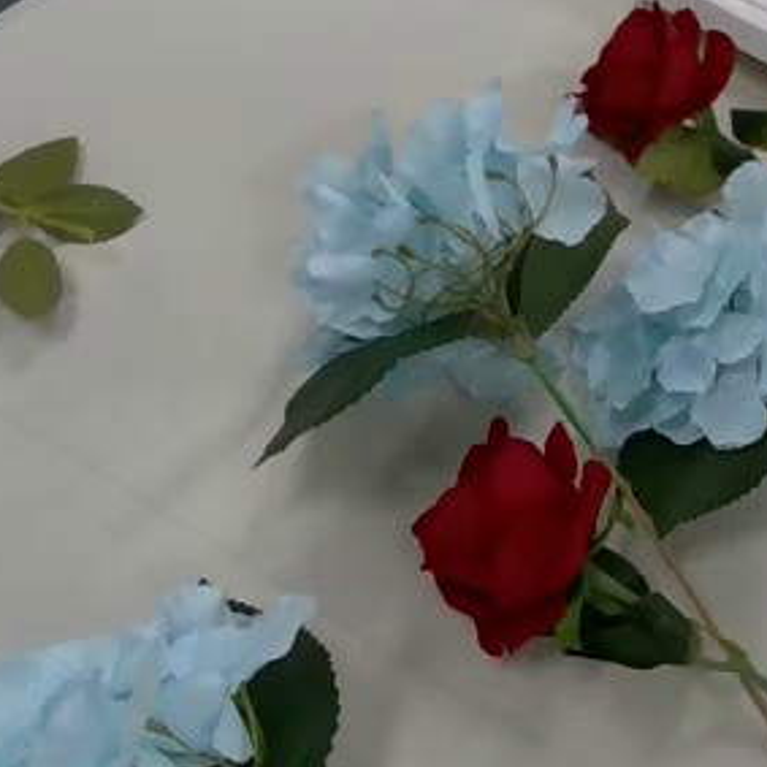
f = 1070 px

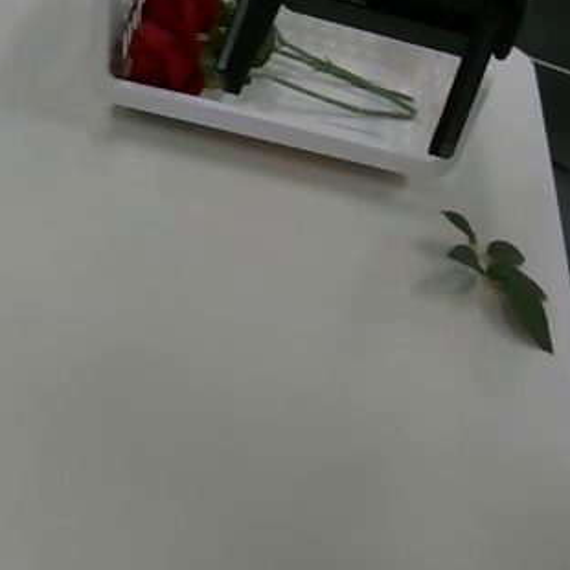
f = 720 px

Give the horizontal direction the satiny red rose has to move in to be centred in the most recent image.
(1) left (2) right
2
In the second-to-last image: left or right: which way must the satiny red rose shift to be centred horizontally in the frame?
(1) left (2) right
1
